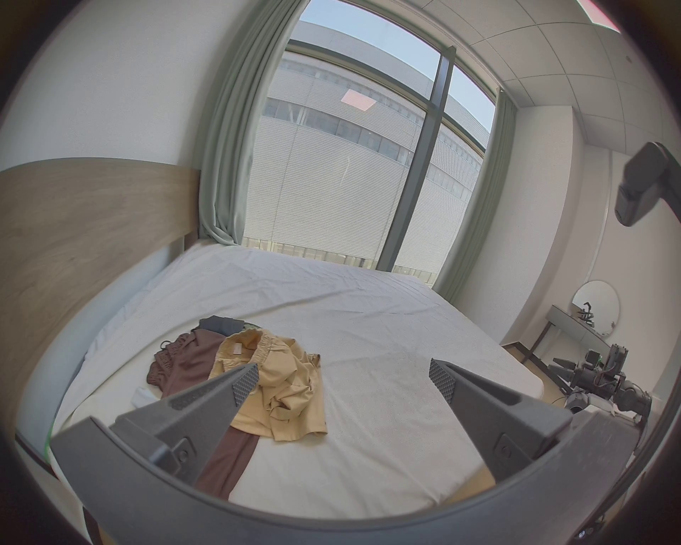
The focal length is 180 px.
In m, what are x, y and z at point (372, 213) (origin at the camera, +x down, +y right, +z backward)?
(-0.528, 0.294, -1.584)

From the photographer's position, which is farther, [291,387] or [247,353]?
[247,353]

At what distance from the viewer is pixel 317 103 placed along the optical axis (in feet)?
3.481

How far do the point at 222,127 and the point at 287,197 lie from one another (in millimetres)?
666

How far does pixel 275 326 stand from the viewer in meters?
0.627

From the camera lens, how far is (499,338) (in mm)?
1489

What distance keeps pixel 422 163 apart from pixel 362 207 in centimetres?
67.7

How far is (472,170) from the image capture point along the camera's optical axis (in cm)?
154.4

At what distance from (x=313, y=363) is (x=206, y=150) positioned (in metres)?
1.276

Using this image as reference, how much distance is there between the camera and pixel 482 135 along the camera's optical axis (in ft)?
4.528

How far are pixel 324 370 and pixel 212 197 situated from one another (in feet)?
3.790

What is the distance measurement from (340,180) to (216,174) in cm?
90.9

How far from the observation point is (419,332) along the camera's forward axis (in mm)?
854

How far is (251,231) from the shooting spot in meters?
1.319

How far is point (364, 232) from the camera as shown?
5.370 ft

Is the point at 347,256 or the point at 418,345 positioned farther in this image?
the point at 347,256

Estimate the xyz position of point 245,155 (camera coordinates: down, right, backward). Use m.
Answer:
(-0.747, -0.595, -0.968)

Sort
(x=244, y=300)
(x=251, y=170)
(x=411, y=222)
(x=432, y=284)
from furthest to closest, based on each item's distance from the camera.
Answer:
(x=432, y=284)
(x=411, y=222)
(x=251, y=170)
(x=244, y=300)

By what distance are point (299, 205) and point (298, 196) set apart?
2.94 inches

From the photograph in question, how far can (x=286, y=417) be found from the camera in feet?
1.109

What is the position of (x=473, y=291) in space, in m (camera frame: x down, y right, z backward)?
(0.223, 1.572, -1.845)

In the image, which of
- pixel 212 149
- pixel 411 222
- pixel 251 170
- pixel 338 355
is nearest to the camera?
pixel 338 355

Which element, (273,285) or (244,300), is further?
(273,285)
